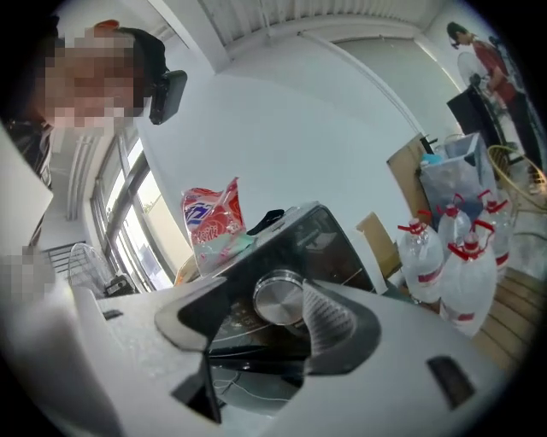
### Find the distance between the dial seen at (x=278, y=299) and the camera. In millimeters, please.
I'd say 130 millimeters.

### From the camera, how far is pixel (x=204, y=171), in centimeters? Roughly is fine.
Depth: 94 centimeters.

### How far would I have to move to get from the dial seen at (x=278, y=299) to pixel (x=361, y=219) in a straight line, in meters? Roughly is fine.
About 0.95 meters apart.

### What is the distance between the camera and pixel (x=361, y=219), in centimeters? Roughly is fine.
Somewhere near 81 centimeters.

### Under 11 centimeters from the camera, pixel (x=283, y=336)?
no

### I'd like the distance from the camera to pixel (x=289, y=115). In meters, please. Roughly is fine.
Roughly 0.80 meters.

